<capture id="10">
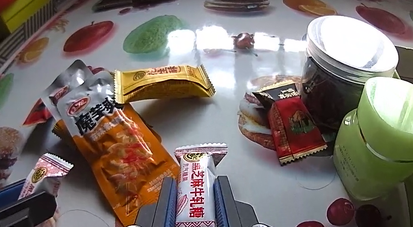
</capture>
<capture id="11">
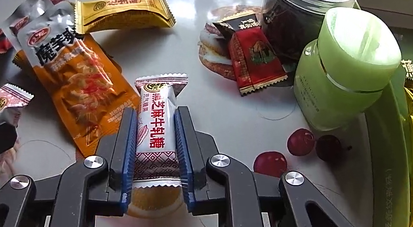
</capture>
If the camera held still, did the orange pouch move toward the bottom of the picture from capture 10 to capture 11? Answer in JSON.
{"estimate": "no"}
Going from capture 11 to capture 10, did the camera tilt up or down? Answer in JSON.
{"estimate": "up"}
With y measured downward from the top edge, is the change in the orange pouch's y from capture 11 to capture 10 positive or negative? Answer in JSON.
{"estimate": "positive"}
